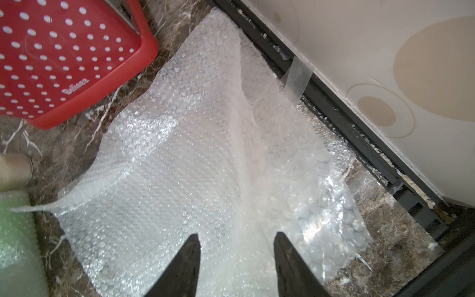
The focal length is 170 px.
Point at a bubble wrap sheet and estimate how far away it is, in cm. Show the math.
Location: (213, 162)
Opposite edges: (89, 276), (305, 120)
Size in the image = √((305 - 89)² + (276 - 120)²) = 266 px
Physical size ≈ 44.7 cm
Depth = focal length × physical size / size in the image = 170 × 44.7 / 266 = 28.6 cm
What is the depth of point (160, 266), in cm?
27.6
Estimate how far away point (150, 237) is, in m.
0.281
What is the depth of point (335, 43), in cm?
23.6
